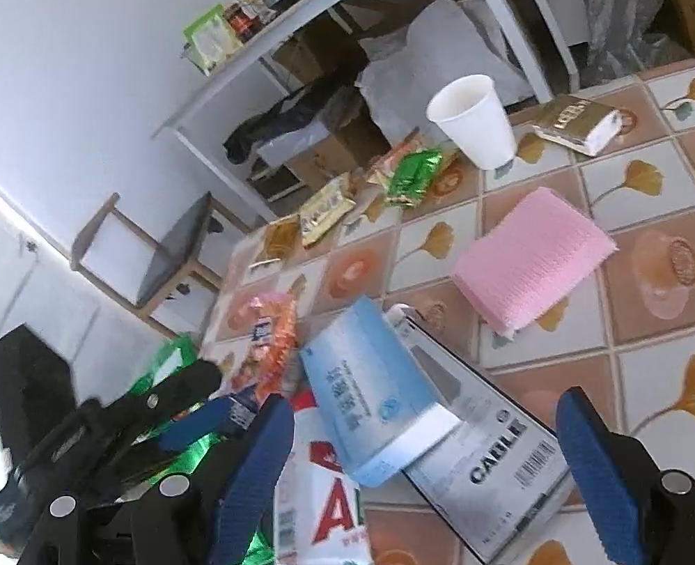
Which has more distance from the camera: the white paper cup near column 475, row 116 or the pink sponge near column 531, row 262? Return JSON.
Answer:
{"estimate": "white paper cup"}
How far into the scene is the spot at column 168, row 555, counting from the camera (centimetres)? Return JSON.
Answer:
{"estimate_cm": 6.2}
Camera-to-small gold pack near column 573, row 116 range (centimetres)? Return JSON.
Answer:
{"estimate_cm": 34.7}
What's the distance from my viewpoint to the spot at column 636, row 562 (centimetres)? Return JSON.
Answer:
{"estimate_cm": 5.3}
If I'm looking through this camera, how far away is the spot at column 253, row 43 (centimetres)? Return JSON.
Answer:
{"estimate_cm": 93.3}
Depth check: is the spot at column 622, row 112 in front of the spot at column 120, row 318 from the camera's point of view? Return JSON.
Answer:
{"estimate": true}
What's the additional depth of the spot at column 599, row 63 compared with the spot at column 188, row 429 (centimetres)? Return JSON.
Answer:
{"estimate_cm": 64.1}
